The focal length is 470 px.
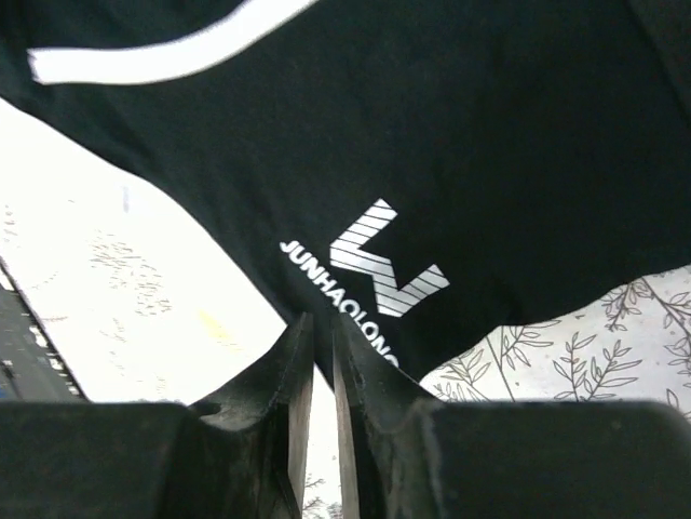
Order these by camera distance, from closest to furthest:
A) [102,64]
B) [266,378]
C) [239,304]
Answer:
1. [266,378]
2. [102,64]
3. [239,304]

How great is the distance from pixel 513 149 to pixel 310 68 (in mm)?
62

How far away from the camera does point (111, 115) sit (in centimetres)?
15.2

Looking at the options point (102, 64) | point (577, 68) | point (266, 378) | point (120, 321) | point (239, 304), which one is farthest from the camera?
point (120, 321)

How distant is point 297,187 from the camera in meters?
0.150

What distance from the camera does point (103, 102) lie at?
15.0 centimetres

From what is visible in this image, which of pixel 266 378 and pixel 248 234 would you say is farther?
pixel 248 234

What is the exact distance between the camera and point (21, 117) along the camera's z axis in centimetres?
17.7

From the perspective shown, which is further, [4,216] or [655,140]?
[4,216]

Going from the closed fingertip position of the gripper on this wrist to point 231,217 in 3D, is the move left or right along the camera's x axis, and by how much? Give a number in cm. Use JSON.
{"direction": "left", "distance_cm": 3.2}

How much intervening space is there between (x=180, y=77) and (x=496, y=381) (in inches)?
5.68

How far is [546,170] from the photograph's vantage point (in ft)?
0.419

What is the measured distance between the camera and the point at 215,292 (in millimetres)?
183

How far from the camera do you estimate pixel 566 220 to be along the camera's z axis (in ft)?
0.427

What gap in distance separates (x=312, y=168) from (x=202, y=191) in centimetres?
4.2

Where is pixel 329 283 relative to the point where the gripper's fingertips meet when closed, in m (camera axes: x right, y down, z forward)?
(0.002, -0.012, 0.011)

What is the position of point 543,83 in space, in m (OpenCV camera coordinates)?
(0.050, -0.044, 0.119)

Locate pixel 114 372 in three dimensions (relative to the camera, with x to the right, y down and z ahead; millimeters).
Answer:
(-112, 55, 220)

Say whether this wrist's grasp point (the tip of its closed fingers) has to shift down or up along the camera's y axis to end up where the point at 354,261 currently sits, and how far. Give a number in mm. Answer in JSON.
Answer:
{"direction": "up", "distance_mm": 19}

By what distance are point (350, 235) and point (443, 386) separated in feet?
0.217

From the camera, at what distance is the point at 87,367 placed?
22.5 centimetres

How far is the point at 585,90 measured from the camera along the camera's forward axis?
0.117 m

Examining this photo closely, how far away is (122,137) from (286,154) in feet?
0.191

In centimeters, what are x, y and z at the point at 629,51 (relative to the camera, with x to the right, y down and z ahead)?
(6.6, -4.8, 11.1)

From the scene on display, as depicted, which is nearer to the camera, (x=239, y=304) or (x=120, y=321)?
(x=239, y=304)

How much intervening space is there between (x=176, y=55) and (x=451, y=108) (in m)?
0.085

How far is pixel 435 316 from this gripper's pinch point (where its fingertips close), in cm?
3.7
